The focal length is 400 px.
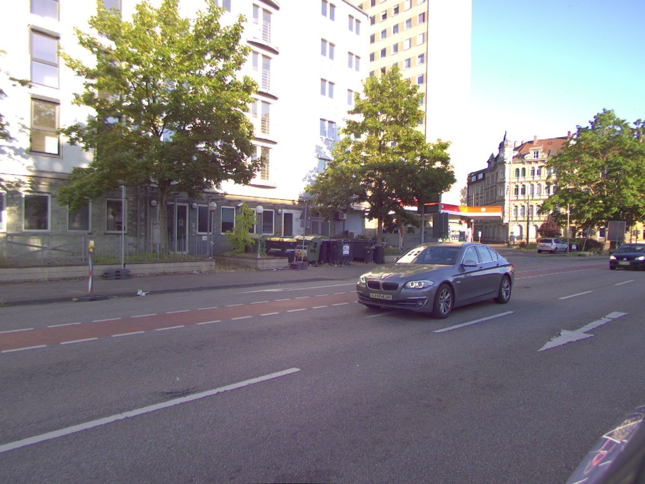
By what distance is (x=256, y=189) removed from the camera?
2453 cm

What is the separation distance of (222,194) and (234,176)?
306 inches

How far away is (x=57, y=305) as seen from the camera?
8894 millimetres

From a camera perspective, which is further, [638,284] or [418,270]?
[638,284]

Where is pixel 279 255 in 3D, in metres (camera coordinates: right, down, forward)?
(-2.00, 0.62, 18.51)

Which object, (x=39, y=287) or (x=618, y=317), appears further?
(x=39, y=287)

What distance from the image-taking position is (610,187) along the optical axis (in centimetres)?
5605

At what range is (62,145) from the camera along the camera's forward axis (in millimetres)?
16709

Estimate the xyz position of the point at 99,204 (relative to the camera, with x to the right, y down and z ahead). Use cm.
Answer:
(-1036, -168, 1789)

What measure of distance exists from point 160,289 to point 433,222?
66.0 feet

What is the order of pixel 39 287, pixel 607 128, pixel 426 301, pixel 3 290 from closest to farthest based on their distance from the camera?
pixel 426 301 → pixel 3 290 → pixel 39 287 → pixel 607 128

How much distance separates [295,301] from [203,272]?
700 centimetres

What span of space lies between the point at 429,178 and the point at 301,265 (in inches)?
348

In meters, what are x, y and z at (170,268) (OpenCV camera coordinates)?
(-5.70, 0.97, 14.61)

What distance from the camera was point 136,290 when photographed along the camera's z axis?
35.9 feet

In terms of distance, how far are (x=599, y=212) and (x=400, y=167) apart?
42467 mm

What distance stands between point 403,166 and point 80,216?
16.2 metres

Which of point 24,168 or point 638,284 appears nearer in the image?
point 638,284

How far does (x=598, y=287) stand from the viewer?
13.4 m

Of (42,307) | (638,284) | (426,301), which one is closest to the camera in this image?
(426,301)

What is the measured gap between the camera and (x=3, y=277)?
11135 millimetres

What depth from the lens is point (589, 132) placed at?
47.5 meters

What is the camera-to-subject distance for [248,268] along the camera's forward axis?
56.6ft
